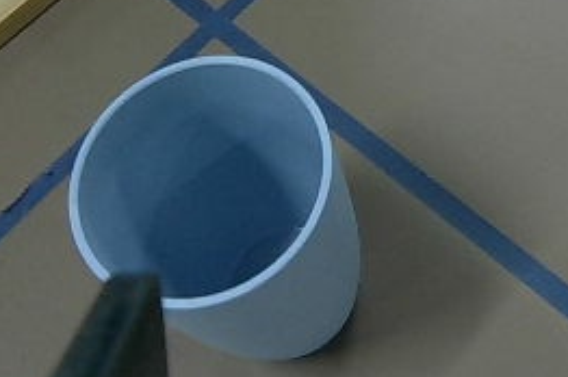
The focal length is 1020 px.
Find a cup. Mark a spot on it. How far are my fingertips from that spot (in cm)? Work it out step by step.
Where the fingertips would meet: pixel (465, 296), depth ≈ 15.9 cm
Cup: pixel (209, 185), depth ≈ 35.9 cm
Ahead = object depth - fingertip depth = 35.9 - 15.9 = 20.0 cm
Right of the fingertips ≈ -7.6 cm
Down from the fingertips ≈ 0.9 cm
Distance = √(ahead² + right² + down²) = √(20.0² + (-7.6)² + 0.9²) = 21.4 cm
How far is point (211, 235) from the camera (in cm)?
37.1
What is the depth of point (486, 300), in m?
0.36
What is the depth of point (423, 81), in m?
0.41
